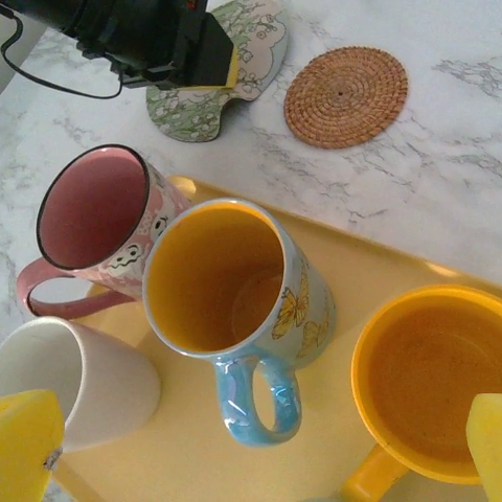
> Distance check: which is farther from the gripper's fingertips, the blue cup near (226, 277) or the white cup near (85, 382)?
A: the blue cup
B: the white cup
A: the blue cup
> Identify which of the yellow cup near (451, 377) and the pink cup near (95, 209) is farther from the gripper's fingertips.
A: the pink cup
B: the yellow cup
A: the pink cup
